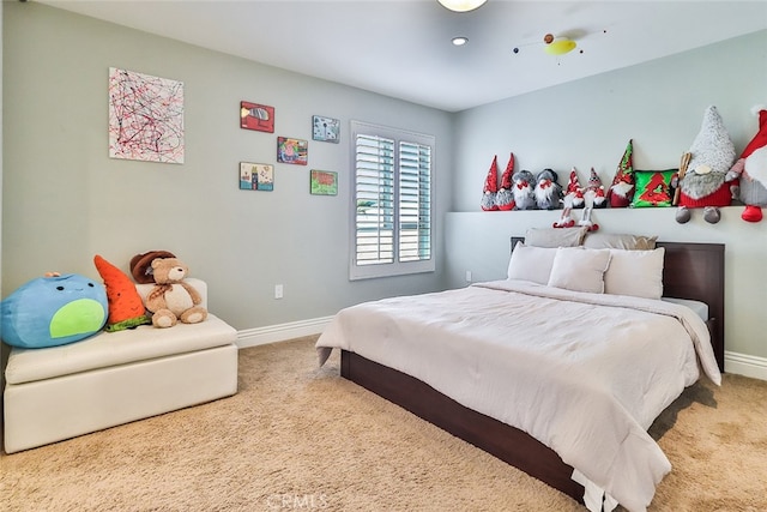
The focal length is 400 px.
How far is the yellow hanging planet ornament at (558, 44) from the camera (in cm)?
292.6
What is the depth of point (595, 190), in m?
3.658
